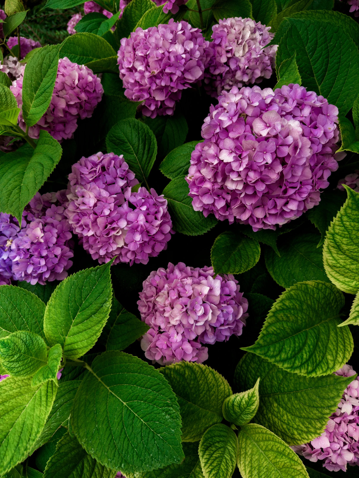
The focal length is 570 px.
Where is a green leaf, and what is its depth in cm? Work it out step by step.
Position in the image: (124, 406)
Endpoints: (94, 360), (158, 467)
Size in the image = √((158 − 94)² + (467 − 360)²) = 125 px
Actual size ≈ 14.2 cm
Depth = focal length × actual size / size in the image = 570 × 14.2 / 125 = 64.8 cm
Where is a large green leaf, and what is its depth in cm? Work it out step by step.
Position in the image: (291, 399)
Endpoints: (235, 373), (329, 416)
Size in the image = √((329 − 235)² + (416 − 373)²) = 103 px
Actual size ≈ 12.7 cm
Depth = focal length × actual size / size in the image = 570 × 12.7 / 103 = 70.3 cm
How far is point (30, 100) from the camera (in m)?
0.772
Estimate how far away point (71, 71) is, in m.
0.804
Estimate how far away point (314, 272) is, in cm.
74.5
